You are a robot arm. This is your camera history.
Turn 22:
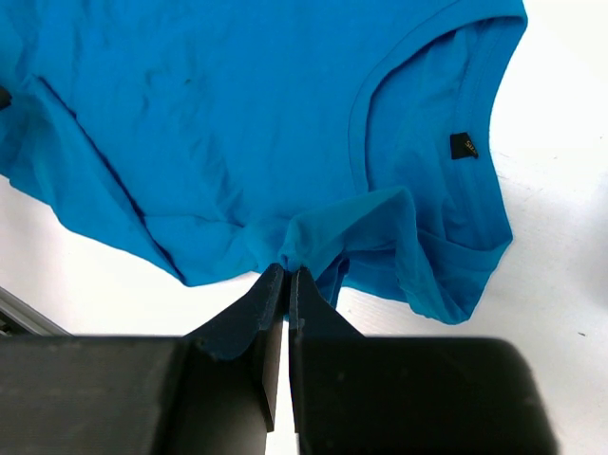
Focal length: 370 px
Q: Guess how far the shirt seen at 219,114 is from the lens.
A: Estimated at 12.7 in.
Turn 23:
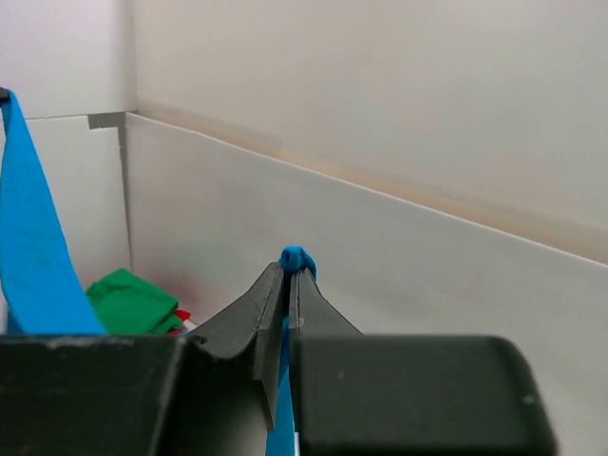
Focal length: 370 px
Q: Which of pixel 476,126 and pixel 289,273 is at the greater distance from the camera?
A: That would be pixel 476,126.
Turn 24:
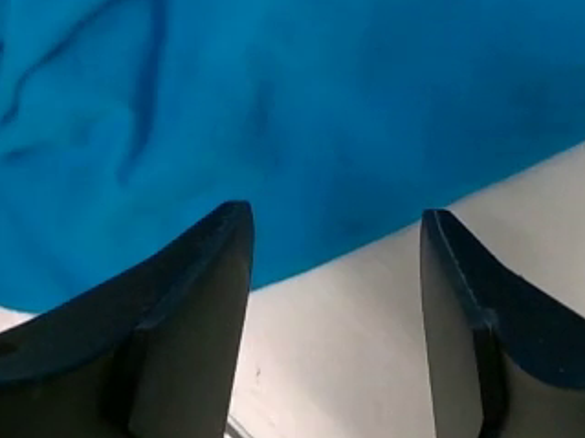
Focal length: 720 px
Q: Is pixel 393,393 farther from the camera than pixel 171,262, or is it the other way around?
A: Farther: pixel 393,393
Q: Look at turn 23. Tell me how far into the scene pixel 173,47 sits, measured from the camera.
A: Depth: 33.7 in.
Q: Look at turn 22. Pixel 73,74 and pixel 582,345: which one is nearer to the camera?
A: Looks like pixel 582,345.
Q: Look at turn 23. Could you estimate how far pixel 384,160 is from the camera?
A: Close to 27.6 in.
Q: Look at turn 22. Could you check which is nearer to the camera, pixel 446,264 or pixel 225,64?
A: That would be pixel 446,264.
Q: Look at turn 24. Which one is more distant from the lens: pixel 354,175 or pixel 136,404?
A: Pixel 354,175.
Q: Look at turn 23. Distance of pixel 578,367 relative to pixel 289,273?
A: Roughly 26.6 in in a straight line.
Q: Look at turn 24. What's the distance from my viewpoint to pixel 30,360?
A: Estimated at 3.0 in.
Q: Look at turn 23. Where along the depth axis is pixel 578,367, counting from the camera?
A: Roughly 23.5 in.
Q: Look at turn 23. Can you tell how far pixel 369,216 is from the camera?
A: About 27.6 in from the camera.
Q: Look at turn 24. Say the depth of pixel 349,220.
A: About 8.1 in.
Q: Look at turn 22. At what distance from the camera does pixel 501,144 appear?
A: I'd estimate 9.5 in.
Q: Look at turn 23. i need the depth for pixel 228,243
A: About 35.9 in from the camera.
